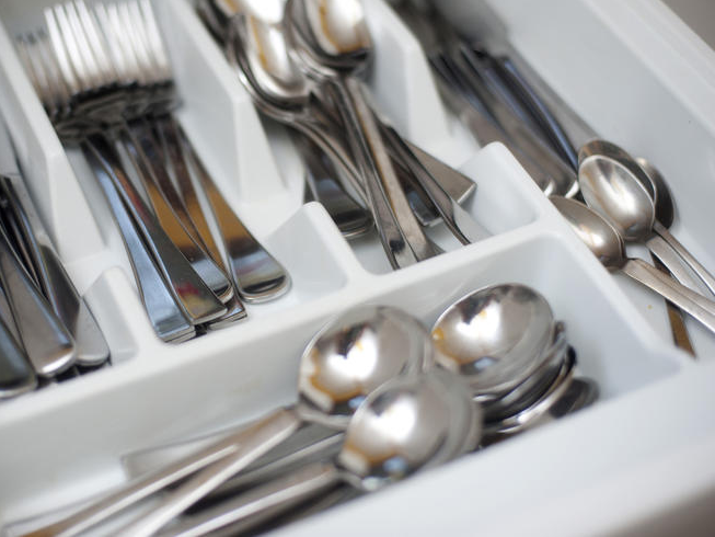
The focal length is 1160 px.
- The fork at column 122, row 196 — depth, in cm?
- I'd say 56.8 centimeters.
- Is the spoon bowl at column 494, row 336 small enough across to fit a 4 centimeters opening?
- No
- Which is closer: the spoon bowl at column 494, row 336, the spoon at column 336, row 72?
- The spoon bowl is nearer the lens.
